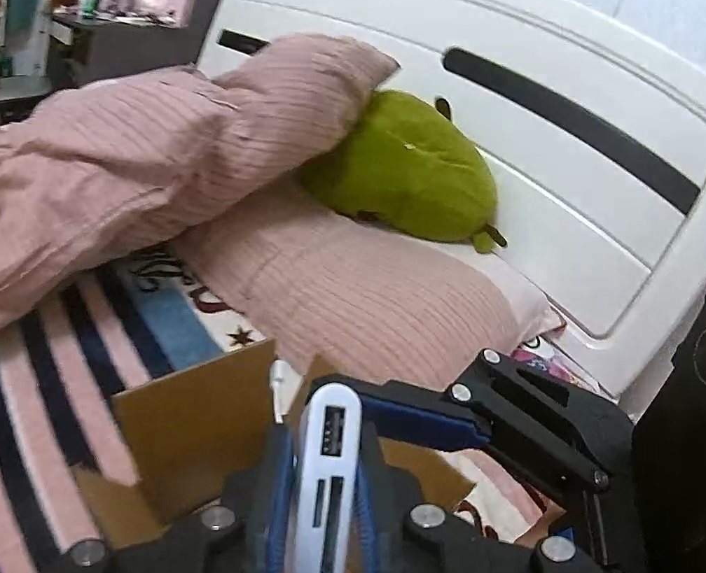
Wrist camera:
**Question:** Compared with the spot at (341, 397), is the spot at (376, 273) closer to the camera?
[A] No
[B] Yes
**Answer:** A

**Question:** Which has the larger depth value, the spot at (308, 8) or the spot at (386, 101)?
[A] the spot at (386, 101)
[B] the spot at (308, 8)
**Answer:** B

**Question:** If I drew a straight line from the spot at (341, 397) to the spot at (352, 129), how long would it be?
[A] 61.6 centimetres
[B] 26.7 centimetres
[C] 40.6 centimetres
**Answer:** A

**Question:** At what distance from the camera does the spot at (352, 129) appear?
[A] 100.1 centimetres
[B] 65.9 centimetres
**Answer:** B

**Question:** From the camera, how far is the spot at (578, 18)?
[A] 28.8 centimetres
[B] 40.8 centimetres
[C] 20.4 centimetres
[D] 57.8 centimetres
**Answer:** D

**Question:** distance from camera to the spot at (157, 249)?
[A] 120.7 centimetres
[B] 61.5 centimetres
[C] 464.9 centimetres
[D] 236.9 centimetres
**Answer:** B

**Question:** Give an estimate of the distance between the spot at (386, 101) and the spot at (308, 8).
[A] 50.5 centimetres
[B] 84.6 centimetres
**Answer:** A

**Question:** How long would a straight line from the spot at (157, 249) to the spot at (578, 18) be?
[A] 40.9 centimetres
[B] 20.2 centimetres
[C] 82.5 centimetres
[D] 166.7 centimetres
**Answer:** C

